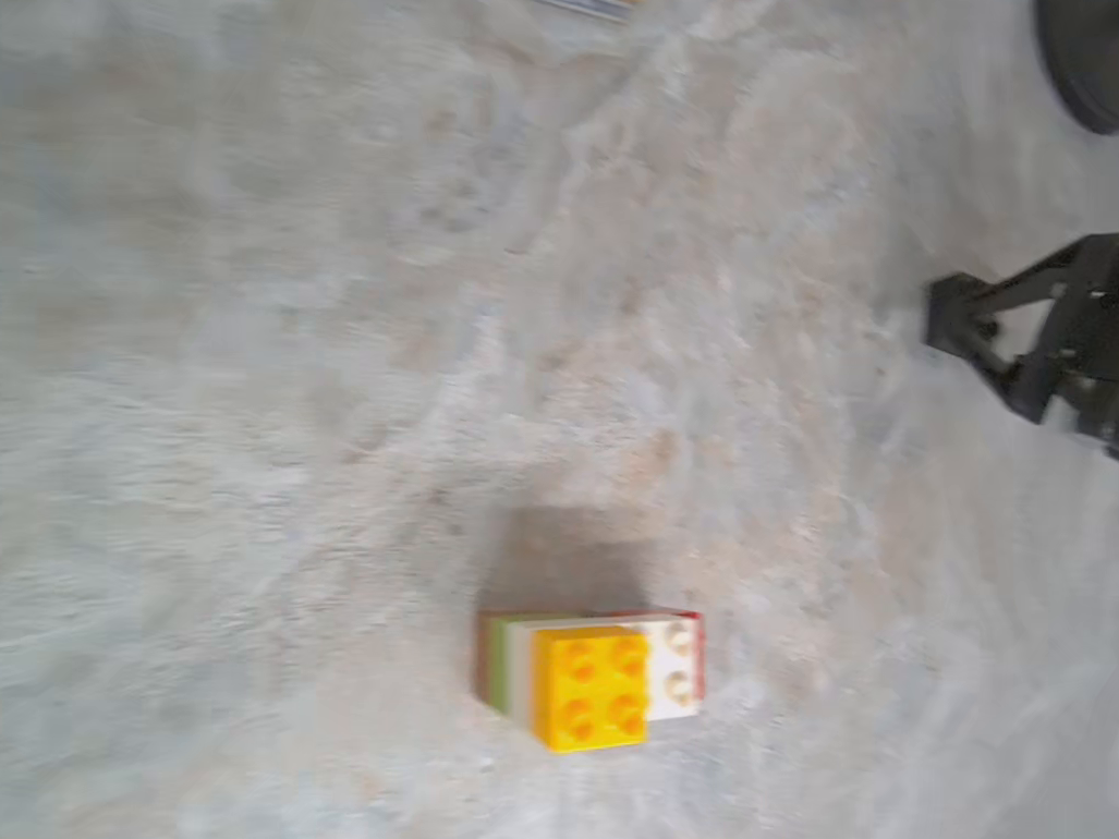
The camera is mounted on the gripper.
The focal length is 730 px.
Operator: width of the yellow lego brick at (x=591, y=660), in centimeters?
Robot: 3.9
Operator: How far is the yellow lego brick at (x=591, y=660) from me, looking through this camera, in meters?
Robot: 0.233
